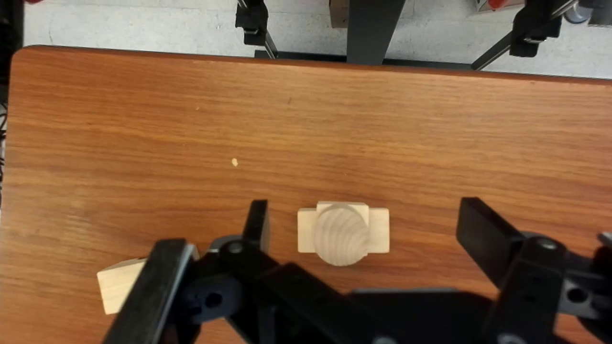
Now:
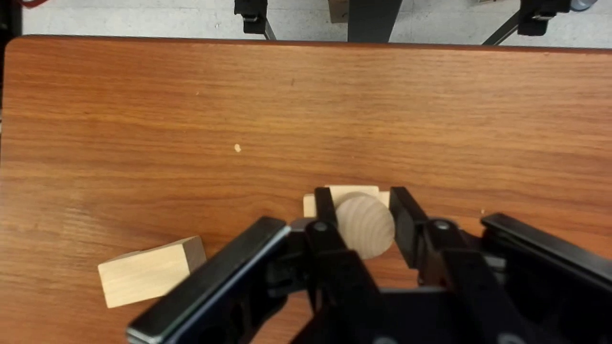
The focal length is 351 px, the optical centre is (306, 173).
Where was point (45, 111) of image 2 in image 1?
[49, 121]
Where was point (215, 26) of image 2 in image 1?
[216, 28]
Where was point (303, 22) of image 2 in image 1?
[304, 26]
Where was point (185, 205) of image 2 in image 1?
[183, 216]
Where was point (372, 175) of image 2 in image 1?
[363, 192]
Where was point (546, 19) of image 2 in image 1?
[536, 42]
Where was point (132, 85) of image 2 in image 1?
[134, 98]
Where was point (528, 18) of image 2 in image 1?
[520, 40]
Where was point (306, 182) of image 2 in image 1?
[299, 197]
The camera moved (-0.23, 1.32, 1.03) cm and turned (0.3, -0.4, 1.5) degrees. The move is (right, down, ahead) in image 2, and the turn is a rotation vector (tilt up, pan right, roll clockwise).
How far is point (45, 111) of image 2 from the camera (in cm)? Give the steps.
In image 1: (49, 121)
Lens distortion: small
With the camera's turn undone = (49, 121) rotated by (-0.3, 0.4, -1.5) degrees = (52, 130)
Disparity in y = 130 − 111 = 19 px
Pixels from centre = 130 − 173 = -43 px
Depth = (focal length × move down − pixels from centre × move ahead) ÷ disparity = (351 × 1.32 − (-43) × 1.03) ÷ 19 = (463.32 − (-44.29)) ÷ 19 = 507.61 ÷ 19 = 26.7 cm
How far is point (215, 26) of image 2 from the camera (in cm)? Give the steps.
In image 1: (216, 28)
Lens distortion: small
With the camera's turn undone = (216, 28) rotated by (-0.3, 0.4, -1.5) degrees = (215, 33)
Disparity in y = 33 − 26 = 7 px, too small to triangulate
Depth by eye ≈ 102.9 cm
